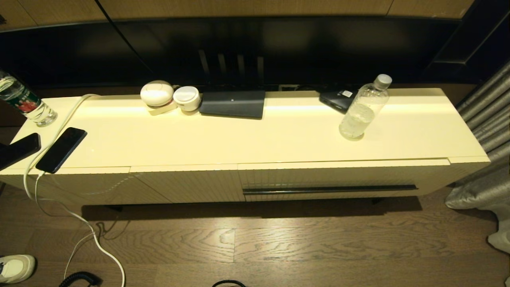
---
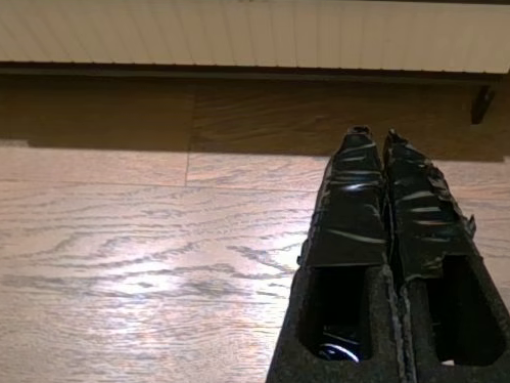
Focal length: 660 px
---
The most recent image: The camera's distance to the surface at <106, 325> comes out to 72.9 centimetres.
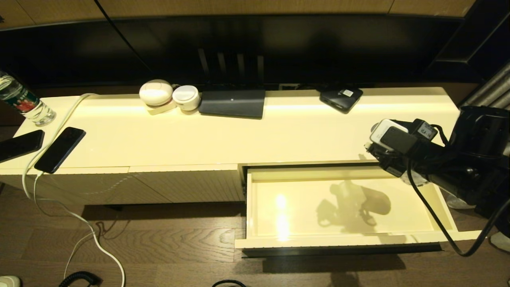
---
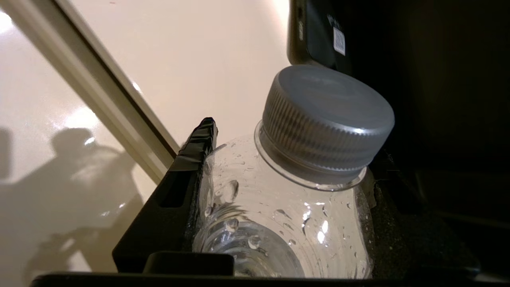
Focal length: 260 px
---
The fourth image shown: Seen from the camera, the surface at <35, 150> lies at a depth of 23.1 centimetres.
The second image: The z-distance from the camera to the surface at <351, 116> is 78.0 centimetres.
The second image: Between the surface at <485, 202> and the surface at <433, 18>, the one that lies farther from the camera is the surface at <485, 202>.
